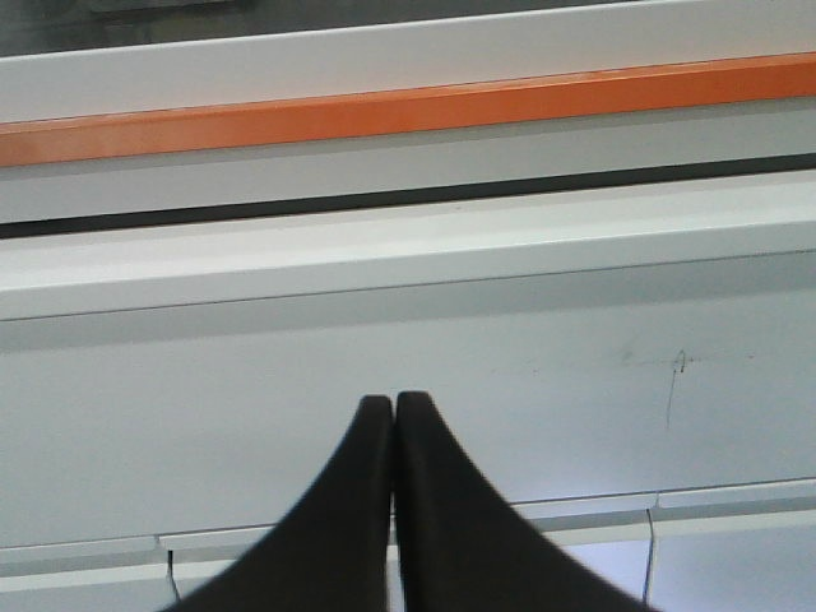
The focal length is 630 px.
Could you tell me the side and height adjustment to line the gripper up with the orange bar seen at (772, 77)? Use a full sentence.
Depth aside, aligning with the orange bar seen at (772, 77) needs a move of 22.0 cm right and 4.6 cm up.
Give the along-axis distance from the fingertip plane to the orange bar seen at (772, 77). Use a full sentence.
Measured along the approach axis, the fingertips are short of the orange bar seen at (772, 77) by 27.2 cm.
